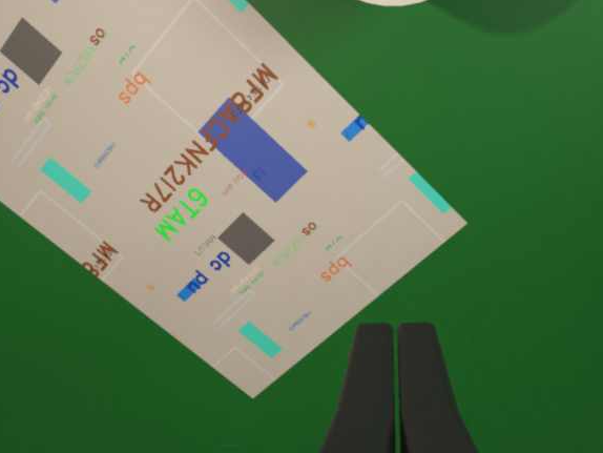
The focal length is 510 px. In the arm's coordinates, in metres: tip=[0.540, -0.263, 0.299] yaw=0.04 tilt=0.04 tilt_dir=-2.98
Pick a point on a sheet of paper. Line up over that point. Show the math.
Sheet of paper: pixel (177, 150)
Where the gripper would land: (404, 127)
Offset right in the picture ≈ -0.140 m
Offset up in the picture ≈ -0.011 m
Picture right, in the arm's axes = (cos(yaw), sin(yaw)) = (cos(0.04), sin(0.04)) = (0.999, 0.040)
Picture up, in the arm's axes = (-sin(yaw), cos(yaw)) = (-0.040, 0.999)
Move = offset right · picture right + offset up · picture up = -0.140 · (0.999, 0.040) + (-0.011) · (-0.040, 0.999) = (-0.139, -0.017) m
Target = tip + move = (0.540, -0.263) + (-0.139, -0.017) = (0.401, -0.280) m
Length of the move = √((-0.139)² + (-0.017)²) = 0.140 m
Lined up before moving (within 0.02 m)? 0.140 ≥ 0.02, so no
